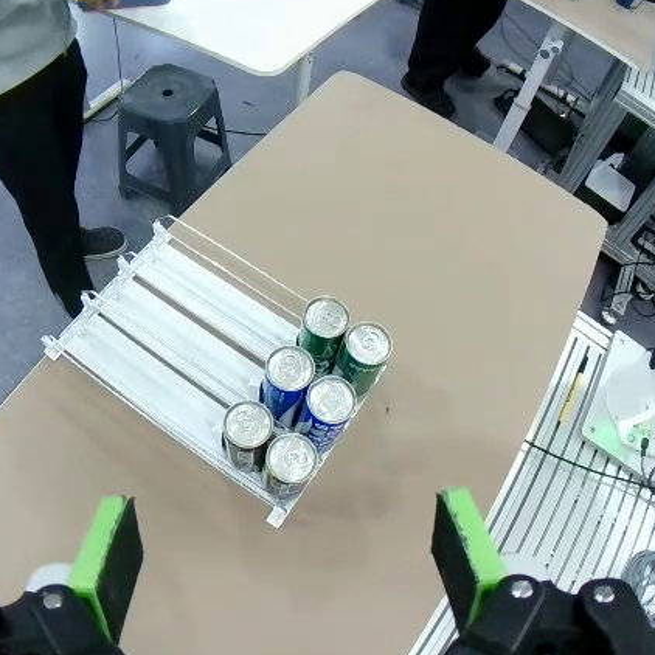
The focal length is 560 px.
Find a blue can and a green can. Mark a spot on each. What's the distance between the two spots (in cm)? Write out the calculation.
Blue can: pixel (291, 370), depth ~ 57.6 cm
Green can: pixel (367, 348), depth ~ 59.5 cm
Offset across the image ~ 8.4 cm
Depth offset = 59.5 - 57.6 = 1.9 cm
Straight-line distance = sqrt(offset across the image**2 + depth offset**2) = sqrt(8.4**2 + 1.9**2) = 8.6 cm
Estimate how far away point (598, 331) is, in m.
0.973
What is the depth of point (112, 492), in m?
0.635
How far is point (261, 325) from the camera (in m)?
0.749
